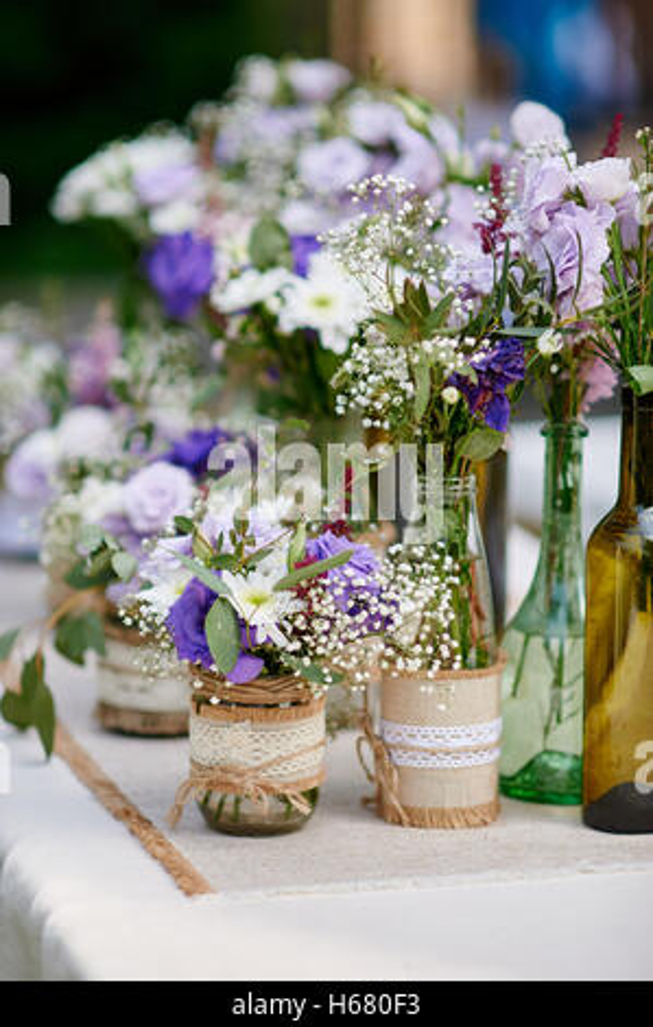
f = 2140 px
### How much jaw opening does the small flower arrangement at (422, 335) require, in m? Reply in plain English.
The true width of the small flower arrangement at (422, 335) is 0.117 m.

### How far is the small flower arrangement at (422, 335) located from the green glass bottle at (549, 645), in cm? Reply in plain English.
The vector from the small flower arrangement at (422, 335) to the green glass bottle at (549, 645) has a length of 25.5 cm.

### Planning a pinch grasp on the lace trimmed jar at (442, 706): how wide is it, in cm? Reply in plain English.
Measured across, the lace trimmed jar at (442, 706) comes to 8.4 cm.

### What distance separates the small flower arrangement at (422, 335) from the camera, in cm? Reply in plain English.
In camera coordinates, the small flower arrangement at (422, 335) has a depth of 135.8 cm.

